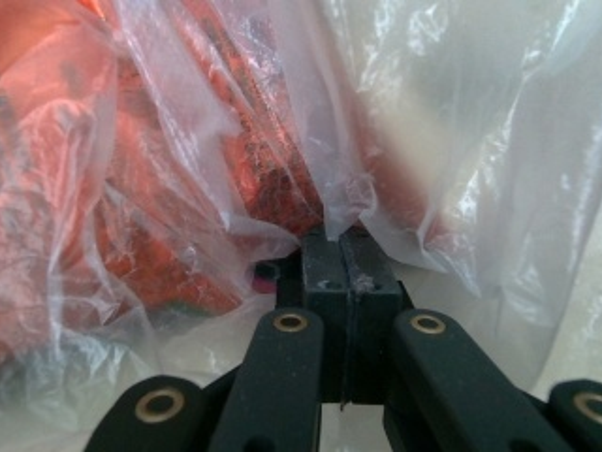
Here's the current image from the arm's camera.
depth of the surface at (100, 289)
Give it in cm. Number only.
11.8
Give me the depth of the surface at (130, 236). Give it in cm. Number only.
11.6
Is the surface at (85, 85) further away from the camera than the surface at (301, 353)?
Yes
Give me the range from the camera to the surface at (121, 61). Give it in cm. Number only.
11.5
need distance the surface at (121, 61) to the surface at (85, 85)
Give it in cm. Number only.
1.2
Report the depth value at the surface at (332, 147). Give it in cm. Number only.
11.8
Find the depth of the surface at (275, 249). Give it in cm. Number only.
11.9
